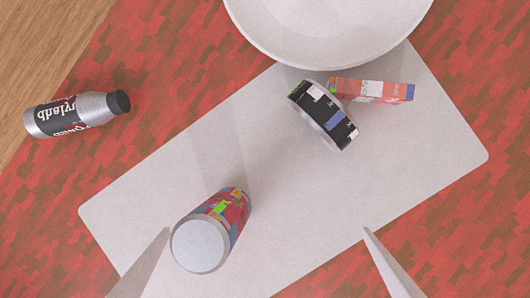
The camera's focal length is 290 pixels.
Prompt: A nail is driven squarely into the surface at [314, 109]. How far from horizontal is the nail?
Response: 76 degrees

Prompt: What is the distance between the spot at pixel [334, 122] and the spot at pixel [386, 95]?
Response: 7 cm

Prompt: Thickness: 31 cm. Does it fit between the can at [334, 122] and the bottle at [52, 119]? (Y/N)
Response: N

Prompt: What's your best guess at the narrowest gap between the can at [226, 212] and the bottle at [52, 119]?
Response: 15 cm

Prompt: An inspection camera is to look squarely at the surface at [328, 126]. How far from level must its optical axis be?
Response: 75 degrees

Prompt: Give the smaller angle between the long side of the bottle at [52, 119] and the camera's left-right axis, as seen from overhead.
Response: 13 degrees

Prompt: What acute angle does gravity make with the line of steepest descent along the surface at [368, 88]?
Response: 90 degrees

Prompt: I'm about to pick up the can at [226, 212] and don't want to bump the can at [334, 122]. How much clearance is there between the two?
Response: 11 cm

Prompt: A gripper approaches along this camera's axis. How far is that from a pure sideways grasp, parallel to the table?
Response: 84 degrees

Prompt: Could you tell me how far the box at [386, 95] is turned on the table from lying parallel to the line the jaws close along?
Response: 6 degrees

